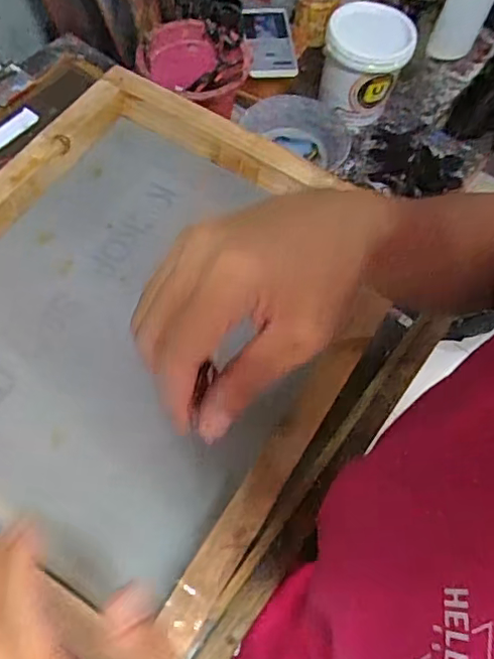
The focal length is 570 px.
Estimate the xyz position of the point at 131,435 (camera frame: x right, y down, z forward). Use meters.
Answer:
(-0.101, 0.093, 0.482)

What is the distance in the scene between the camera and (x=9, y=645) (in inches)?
9.12

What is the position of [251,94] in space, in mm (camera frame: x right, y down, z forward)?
(5, -350, 867)

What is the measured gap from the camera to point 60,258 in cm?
58.0

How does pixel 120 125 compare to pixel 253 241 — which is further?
pixel 120 125

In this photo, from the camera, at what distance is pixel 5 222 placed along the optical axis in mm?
562

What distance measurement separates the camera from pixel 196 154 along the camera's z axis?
0.65m

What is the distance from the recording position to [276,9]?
0.93 metres

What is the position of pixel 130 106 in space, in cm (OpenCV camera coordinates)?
(-13.2, -25.0, 64.3)

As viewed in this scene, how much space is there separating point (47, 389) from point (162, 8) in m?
0.64

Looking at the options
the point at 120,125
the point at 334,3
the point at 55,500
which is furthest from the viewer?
the point at 334,3

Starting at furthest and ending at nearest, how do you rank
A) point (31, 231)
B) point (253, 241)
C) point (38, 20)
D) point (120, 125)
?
point (38, 20)
point (120, 125)
point (31, 231)
point (253, 241)

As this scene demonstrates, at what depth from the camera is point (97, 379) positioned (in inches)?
19.78

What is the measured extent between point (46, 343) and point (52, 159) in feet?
0.68

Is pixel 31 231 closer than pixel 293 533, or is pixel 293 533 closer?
pixel 293 533

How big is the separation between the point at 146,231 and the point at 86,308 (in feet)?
0.38

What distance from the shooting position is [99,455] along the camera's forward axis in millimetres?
473

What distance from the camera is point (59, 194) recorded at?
602 mm

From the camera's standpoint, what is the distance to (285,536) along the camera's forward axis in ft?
1.54

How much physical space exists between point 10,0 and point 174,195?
40.5 cm

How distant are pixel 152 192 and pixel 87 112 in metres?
0.11

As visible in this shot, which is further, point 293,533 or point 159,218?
point 159,218

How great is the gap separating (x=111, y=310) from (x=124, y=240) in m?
0.09
